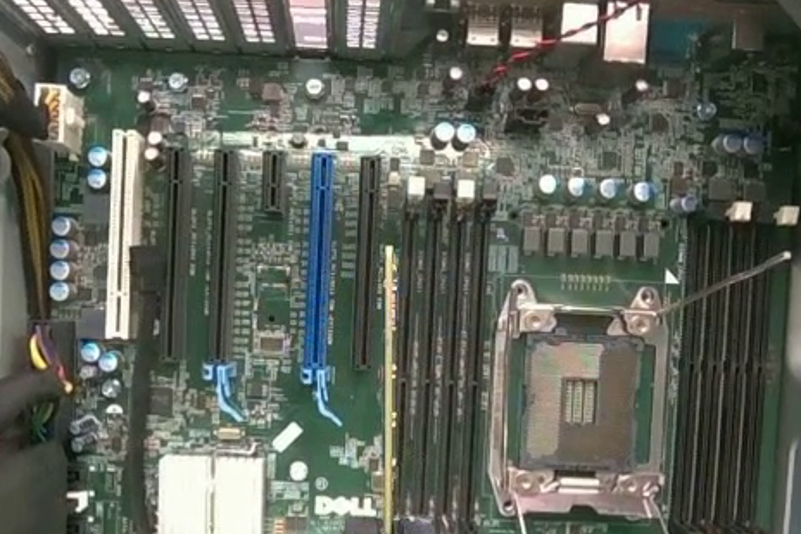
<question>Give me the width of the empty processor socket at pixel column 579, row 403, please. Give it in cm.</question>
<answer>Something like 7.8 cm.</answer>
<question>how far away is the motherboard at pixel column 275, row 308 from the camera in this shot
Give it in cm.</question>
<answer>That's 29.4 cm.</answer>
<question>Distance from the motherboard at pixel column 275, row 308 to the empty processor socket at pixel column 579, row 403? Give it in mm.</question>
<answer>Around 139 mm, point to point.</answer>
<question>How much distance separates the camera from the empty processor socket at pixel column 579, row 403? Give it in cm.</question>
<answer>About 29.6 cm.</answer>
